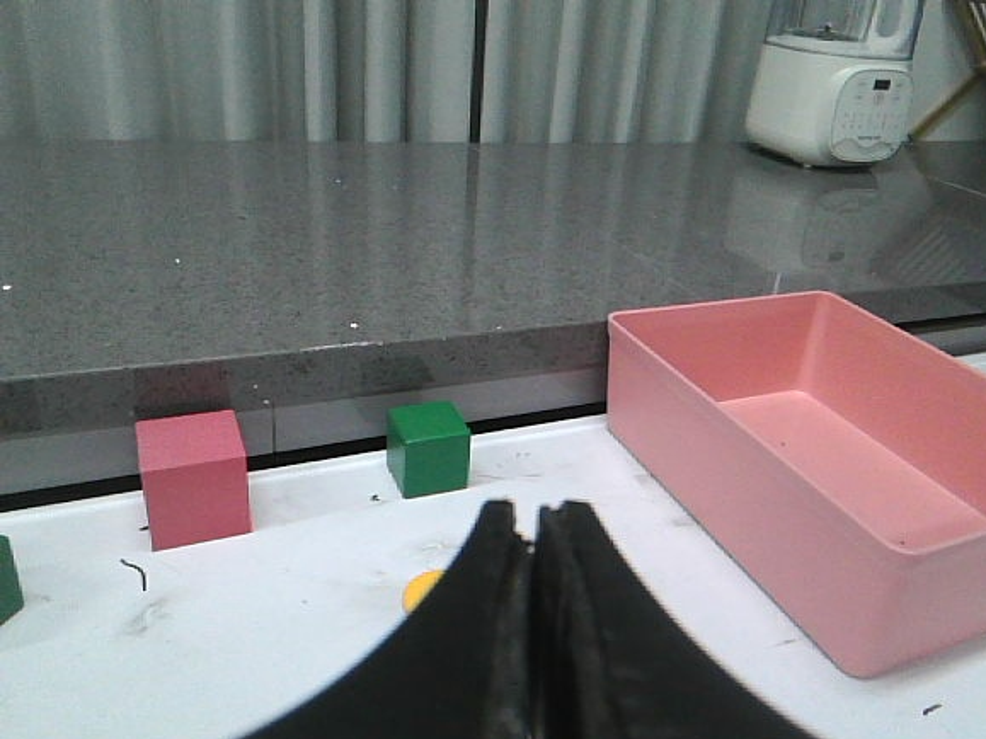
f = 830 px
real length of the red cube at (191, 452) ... 3.1in
